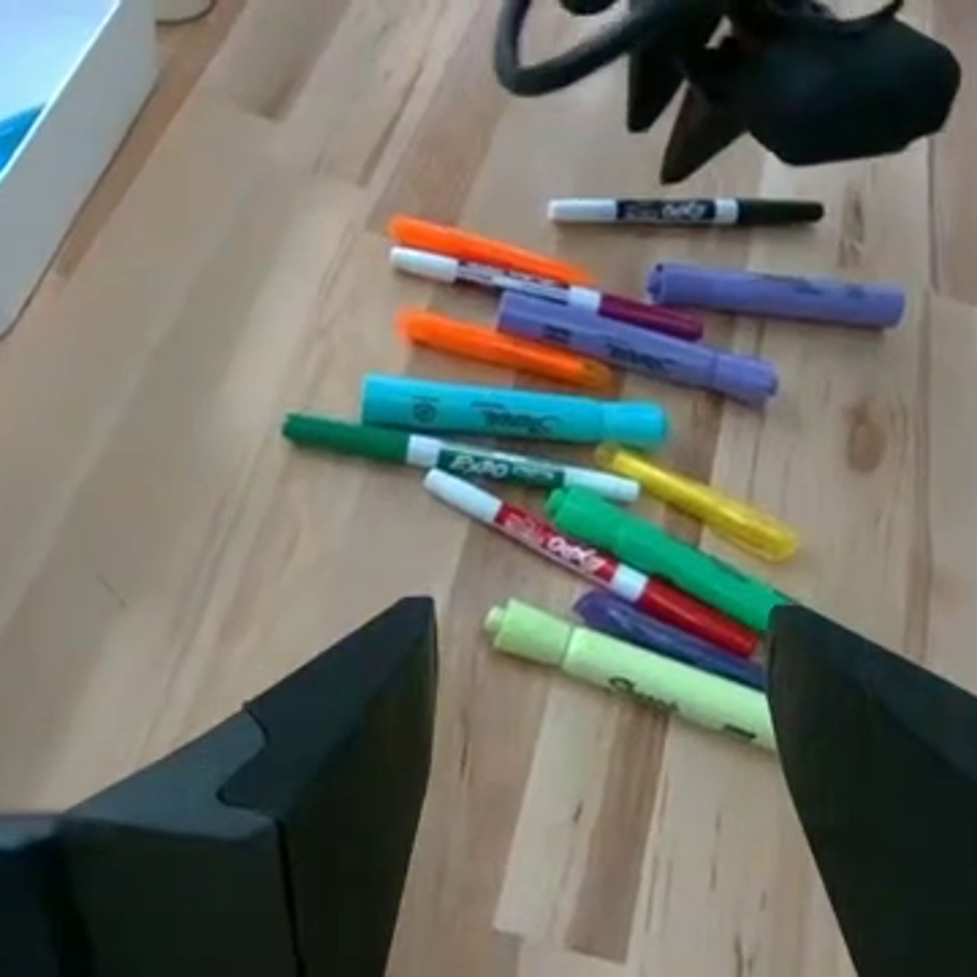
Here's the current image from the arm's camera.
[request] With a horizontal ruler's zero at the left edge of the photo, which has the larger reading, the light green marker located at [592, 655] or the white cap located at [416, 261]?
[reply] the light green marker
[request] Would sliding the white cap located at [416, 261] a little rightward in the image bring it nearer to the purple marker located at [682, 362]?
[reply] yes
[request] If the purple marker located at [682, 362] and the blue marker located at [422, 405] are sorted by x with reverse=False, which ends up last, the purple marker located at [682, 362] or the blue marker located at [422, 405]?
[reply] the purple marker
[request] Moving rightward in the image from the light green marker located at [592, 655], is the gripper heading toward or away from the blue marker located at [422, 405]?
[reply] away from
[request] Scanning this photo from bottom to top, which of the light green marker located at [592, 655] or the white cap located at [416, 261] do you reach last?
[reply] the white cap
[request] Suppose the red marker located at [663, 601] moved straight down the image without any sideways drift. Would it end up in the left half of the frame?
[reply] no
